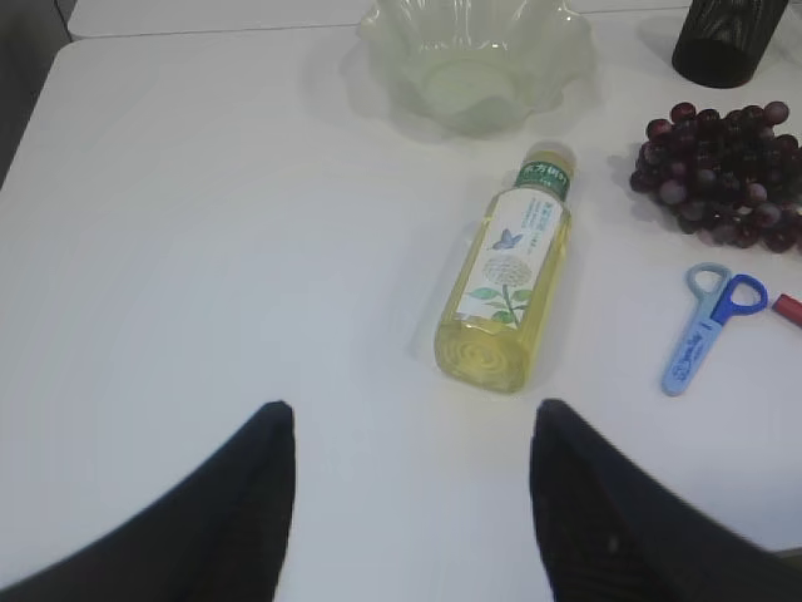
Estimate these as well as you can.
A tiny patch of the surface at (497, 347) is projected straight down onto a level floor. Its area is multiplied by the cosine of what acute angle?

83 deg

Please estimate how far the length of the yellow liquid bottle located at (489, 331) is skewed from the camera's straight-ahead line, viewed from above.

21 deg

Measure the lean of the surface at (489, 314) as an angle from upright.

84 deg

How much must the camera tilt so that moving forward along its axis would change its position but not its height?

53 deg

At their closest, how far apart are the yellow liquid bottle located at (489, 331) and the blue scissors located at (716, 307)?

83mm

